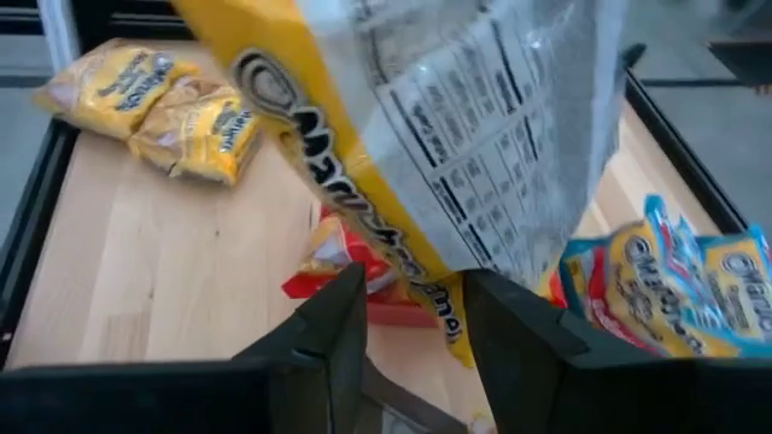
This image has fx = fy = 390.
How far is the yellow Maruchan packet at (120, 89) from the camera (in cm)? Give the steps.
True span ≈ 9.2 cm
Endpoints: (86, 53), (144, 115)
Span in pixels = √((144 − 86)² + (115 − 53)²) = 85 px
Distance = focal length × true span / span in pixels = 390 × 9.2 / 85 = 42.2 cm
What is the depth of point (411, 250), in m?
0.10
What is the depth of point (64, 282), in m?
0.33
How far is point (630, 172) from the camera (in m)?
0.50
